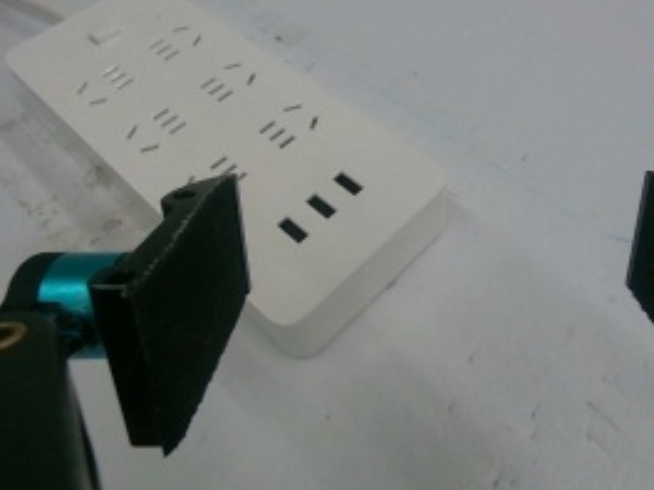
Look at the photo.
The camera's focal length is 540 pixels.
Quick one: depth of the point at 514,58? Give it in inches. 10.7 in.
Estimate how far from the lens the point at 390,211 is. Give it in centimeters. 19.4 cm.
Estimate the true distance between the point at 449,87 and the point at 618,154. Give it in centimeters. 8.8 cm.
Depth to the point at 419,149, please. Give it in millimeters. 246 mm.
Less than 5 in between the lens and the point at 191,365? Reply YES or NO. YES.
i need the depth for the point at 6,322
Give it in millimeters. 75 mm.
